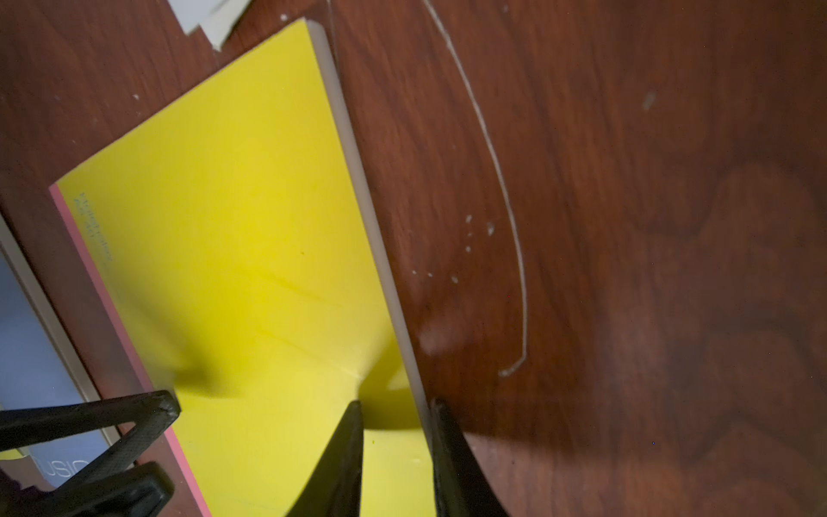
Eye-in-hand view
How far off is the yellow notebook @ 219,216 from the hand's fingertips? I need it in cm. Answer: It's 8.8 cm.
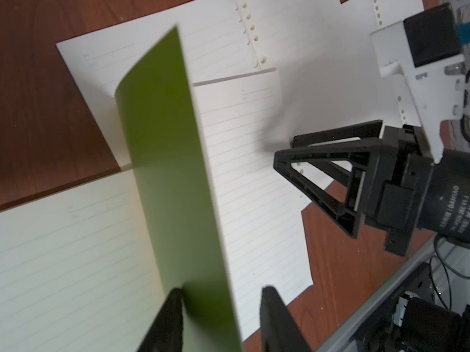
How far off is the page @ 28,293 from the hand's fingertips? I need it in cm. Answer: It's 13.9 cm.
